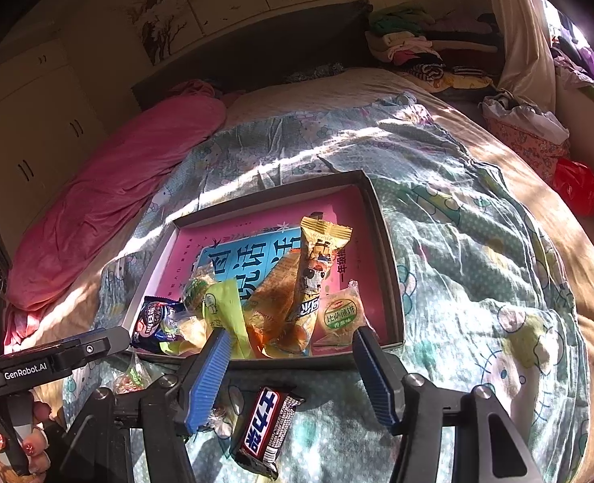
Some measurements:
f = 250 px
In the actual world, the point at 255,209 is how far from the point at 116,204? Reply in plain English.
=> Straight-line distance, the point at 255,209 to the point at 116,204: 48.6 centimeters.
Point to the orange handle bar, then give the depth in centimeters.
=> I can't find the orange handle bar in this picture.
Which one is more distant from the lens: the point at 381,441 or the point at 362,136? Use a full sentence.
=> Comparing the point at 381,441 with the point at 362,136, the object at greater depth is the point at 362,136.
Please estimate how far the point at 91,233 lies from the round cracker packet at 339,314. Use a full sentence.
=> The Euclidean distance from the point at 91,233 to the round cracker packet at 339,314 measures 66.6 centimeters.
